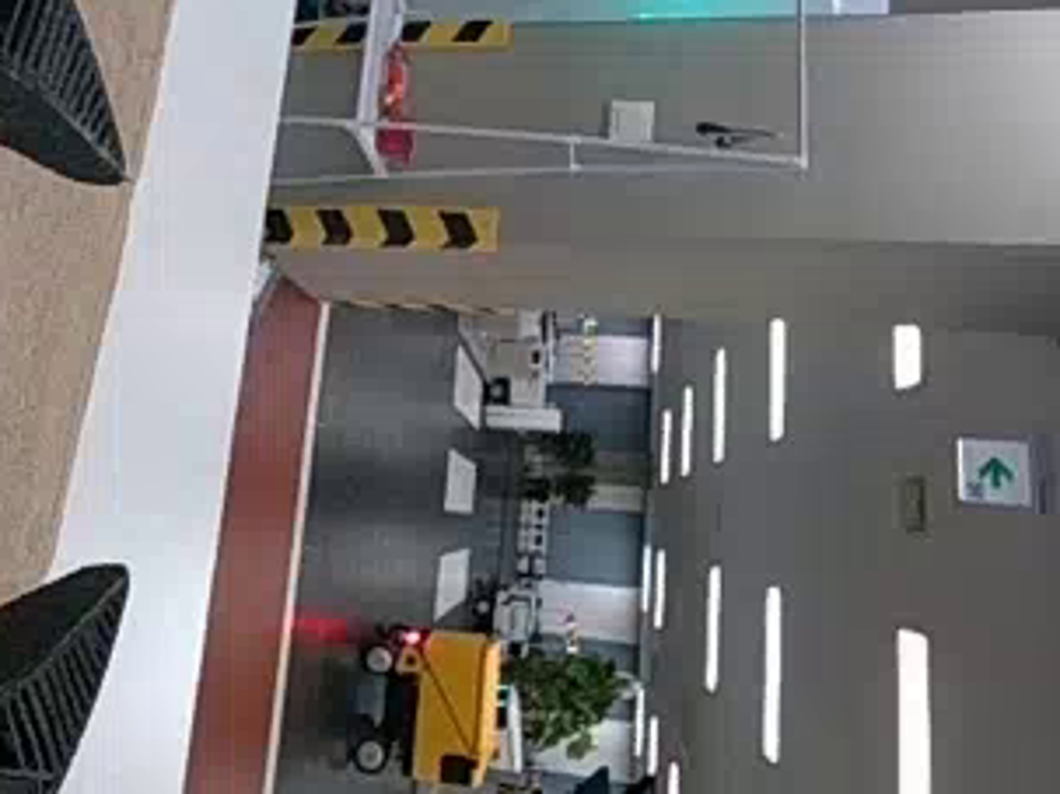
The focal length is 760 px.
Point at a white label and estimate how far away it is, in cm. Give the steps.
Position in the image: (995, 466)
Opposite edges: (997, 442), (997, 505)
Apparent size = 505 - 442 = 63 px
Real size: about 22.1 cm
Distance = focal length * real size / apparent size = 760 * 22.1 / 63 = 266.6 cm
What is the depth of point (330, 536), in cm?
363.3
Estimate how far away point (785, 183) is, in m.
2.050
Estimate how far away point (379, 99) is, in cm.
208.1
